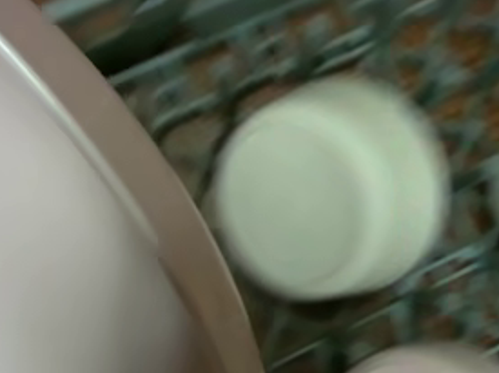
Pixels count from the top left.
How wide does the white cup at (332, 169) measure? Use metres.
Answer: 0.118
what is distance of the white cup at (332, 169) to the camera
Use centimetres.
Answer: 27.4
